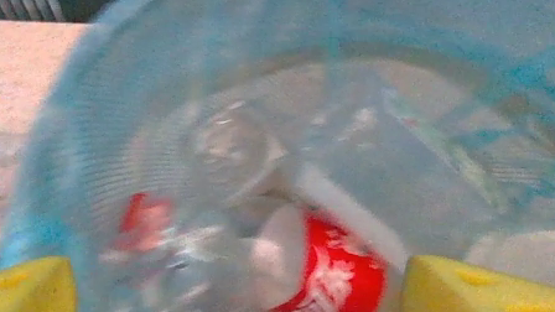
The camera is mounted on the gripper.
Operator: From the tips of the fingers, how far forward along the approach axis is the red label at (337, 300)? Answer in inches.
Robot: Around 4in forward.
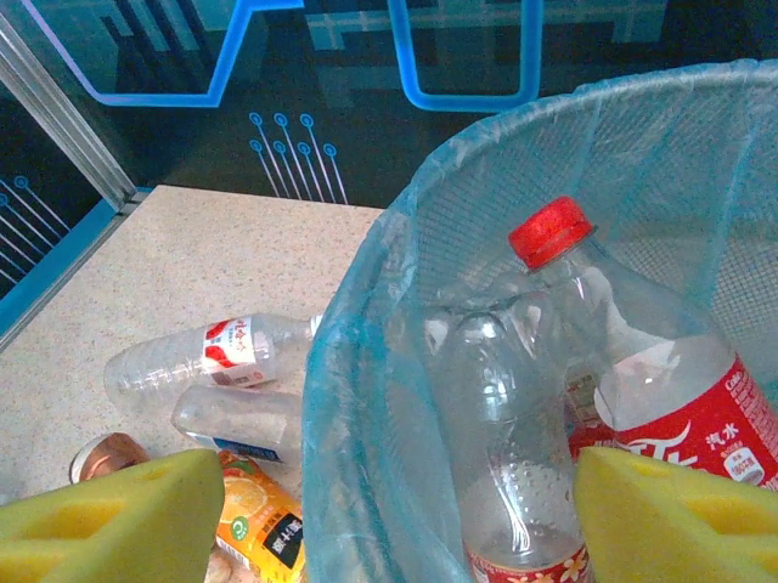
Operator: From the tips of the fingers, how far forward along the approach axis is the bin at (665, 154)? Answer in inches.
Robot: Around 6in forward.
